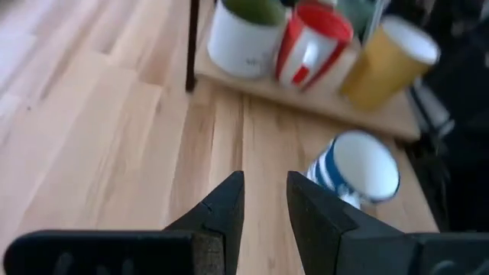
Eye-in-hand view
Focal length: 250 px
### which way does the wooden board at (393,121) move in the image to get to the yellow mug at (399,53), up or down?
up

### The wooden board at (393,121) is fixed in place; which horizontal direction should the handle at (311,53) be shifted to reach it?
right

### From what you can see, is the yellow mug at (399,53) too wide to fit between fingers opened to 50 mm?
yep

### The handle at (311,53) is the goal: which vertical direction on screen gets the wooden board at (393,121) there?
up

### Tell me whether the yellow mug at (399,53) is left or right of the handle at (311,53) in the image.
right

